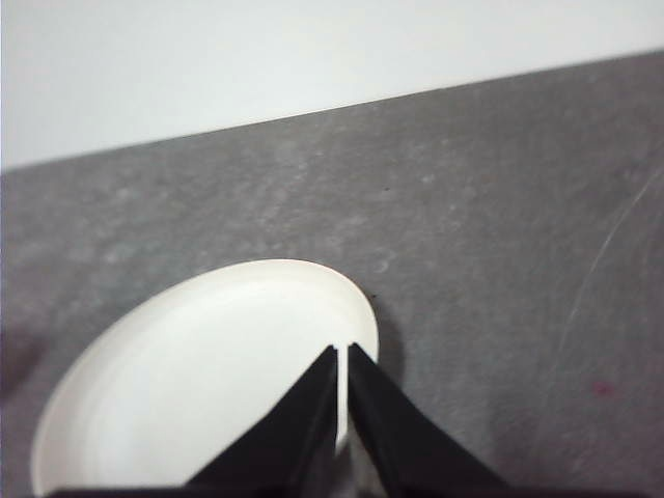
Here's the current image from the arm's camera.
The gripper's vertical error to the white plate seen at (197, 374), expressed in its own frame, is 11.6 centimetres down.
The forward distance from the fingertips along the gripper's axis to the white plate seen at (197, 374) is 15.2 centimetres.
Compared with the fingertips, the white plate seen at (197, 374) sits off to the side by 9.4 centimetres left.
